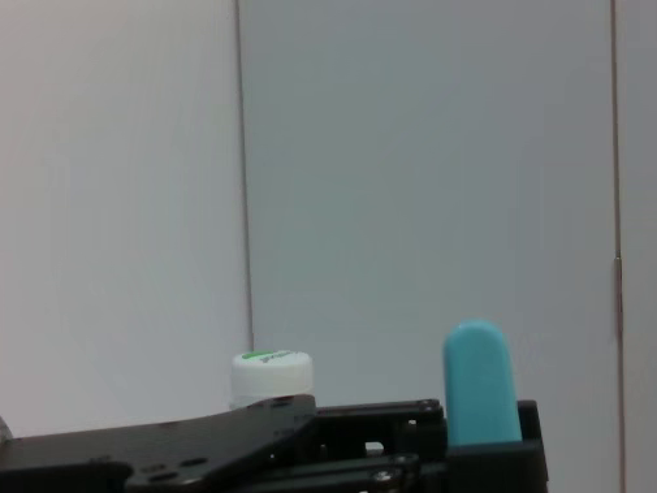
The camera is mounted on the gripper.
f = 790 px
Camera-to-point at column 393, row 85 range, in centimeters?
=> approximately 63.1 cm
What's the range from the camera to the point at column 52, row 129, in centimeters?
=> approximately 70.5 cm
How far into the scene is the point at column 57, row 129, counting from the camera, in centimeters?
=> approximately 70.7 cm
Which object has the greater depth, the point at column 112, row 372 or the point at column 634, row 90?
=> the point at column 112, row 372
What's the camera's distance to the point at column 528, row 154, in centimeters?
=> approximately 53.8 cm
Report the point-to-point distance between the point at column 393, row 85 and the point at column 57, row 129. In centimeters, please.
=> approximately 30.7 cm
